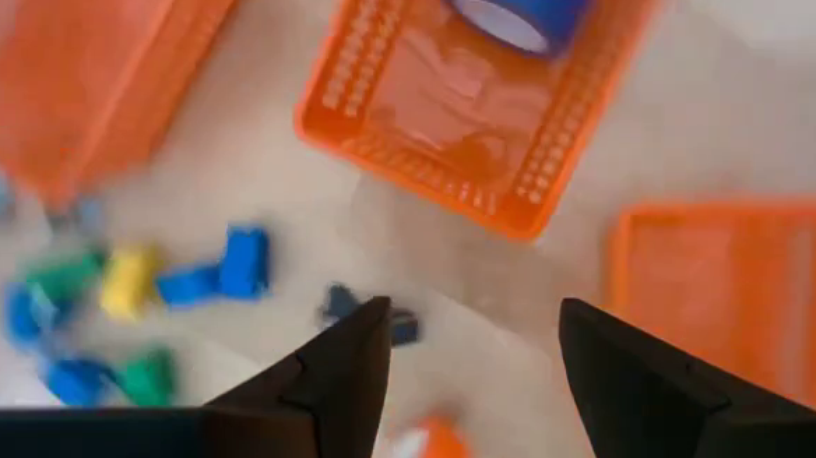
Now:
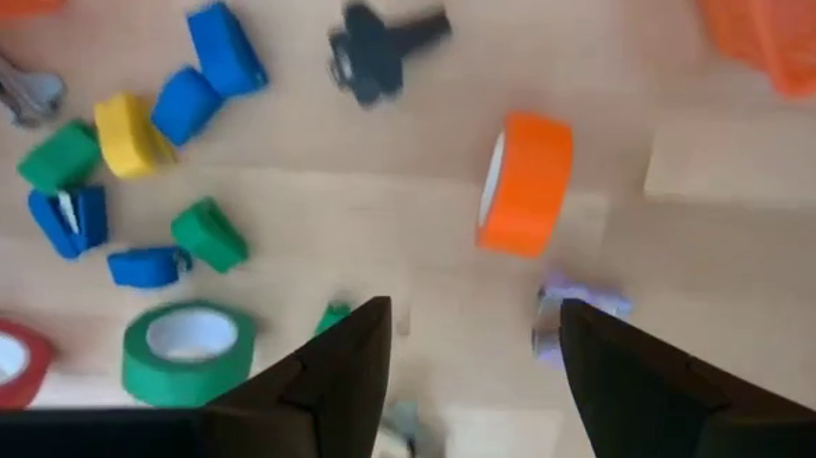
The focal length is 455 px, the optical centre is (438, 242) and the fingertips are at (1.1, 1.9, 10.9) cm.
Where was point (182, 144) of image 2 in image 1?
[172, 312]
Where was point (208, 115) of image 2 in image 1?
[202, 305]
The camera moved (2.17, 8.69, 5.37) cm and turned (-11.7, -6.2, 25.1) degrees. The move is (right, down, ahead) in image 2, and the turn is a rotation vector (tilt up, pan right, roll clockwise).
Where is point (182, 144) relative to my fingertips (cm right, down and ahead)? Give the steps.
Match in image 1: (172, 312)
Lens distortion: small
With the camera's turn undone = (172, 312) rotated by (11.7, 6.2, -25.1) degrees = (271, 308)
Shift in y = 308 − 144 = 164 px
Pixels from centre = 308 − 242 = 66 px
Depth = (focal length × move down − pixels from centre × move ahead) / shift = (455 × 8.69 − 66 × 5.37) / 164 = (3953.95 − 354.42) / 164 = 3599.53 / 164 = 21.9 cm
Right of the camera = (x − centre x) × depth / focal length = (182 − 438) × 21.9 / 455 = -12.3 cm
Down from the camera = (y − centre y) × depth / focal length = (144 − 242) × 21.9 / 455 = -4.7 cm
Offset = (right, down, depth) − fingertips = (-12.3, -4.7, 21.9) − (1.1, 1.9, 10.9) = (-13.4, -6.6, 11.0) cm
Between the fingers? no
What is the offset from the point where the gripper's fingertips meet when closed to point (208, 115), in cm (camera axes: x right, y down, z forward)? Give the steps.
Match in image 1: (202, 305)
Lens distortion: small
With the camera's turn undone = (202, 305) rotated by (11.7, 6.2, -25.1) degrees = (291, 291)
Shift in y = 291 − 115 = 176 px
Pixels from centre = 291 − 242 = 49 px
Depth = (focal length × move down − pixels from centre × move ahead) / shift = (455 × 8.69 − 49 × 5.37) / 176 = (3953.95 − 263.13) / 176 = 3690.82 / 176 = 21.0 cm
Right of the camera = (x − centre x) × depth / focal length = (208 − 438) × 21.0 / 455 = -10.6 cm
Down from the camera = (y − centre y) × depth / focal length = (115 − 242) × 21.0 / 455 = -5.9 cm
Offset = (right, down, depth) − fingertips = (-10.6, -5.9, 21.0) − (1.1, 1.9, 10.9) = (-11.7, -7.8, 10.1) cm
Between the fingers? no
